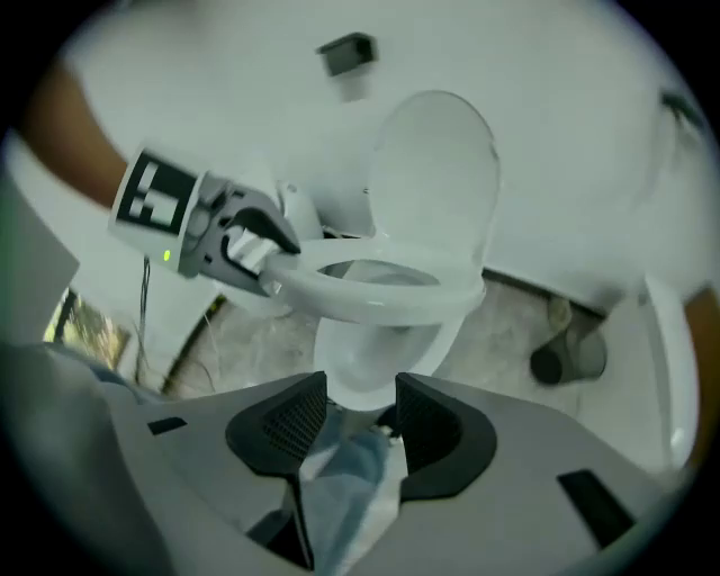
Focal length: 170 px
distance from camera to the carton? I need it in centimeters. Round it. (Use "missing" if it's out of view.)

missing

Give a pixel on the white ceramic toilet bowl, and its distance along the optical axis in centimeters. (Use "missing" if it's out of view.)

361,366, 41 centimeters

